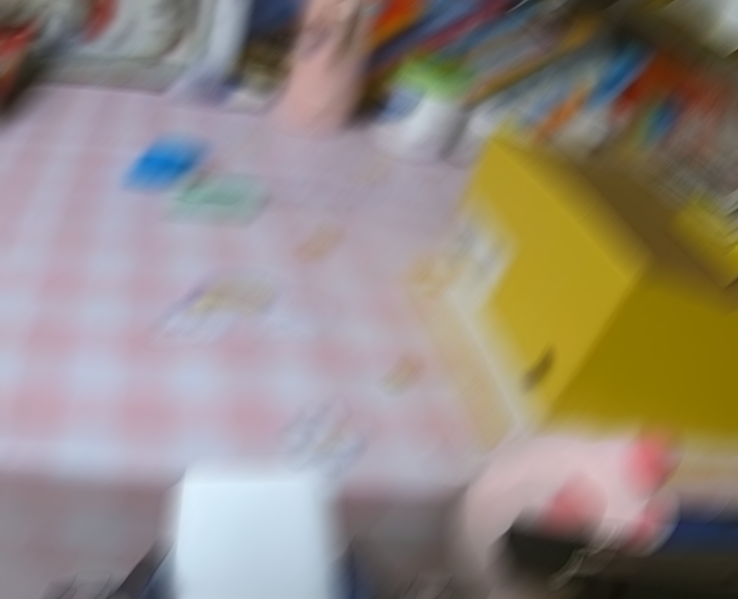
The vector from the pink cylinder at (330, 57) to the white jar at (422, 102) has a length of 12.2 cm.
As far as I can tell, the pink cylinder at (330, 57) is 67.2 cm from the camera.
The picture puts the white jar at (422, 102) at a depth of 72.1 cm.
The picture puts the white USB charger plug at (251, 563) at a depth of 12.5 cm.
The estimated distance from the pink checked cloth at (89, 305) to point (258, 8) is 59.3 cm.
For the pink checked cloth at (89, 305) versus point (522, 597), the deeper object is the pink checked cloth at (89, 305).
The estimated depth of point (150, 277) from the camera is 37.3 cm.
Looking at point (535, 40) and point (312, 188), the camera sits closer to point (312, 188).
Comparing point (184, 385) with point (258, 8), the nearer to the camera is point (184, 385).
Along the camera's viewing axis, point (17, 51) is 53.9 cm out.
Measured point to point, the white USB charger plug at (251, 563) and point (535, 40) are 93.6 cm apart.
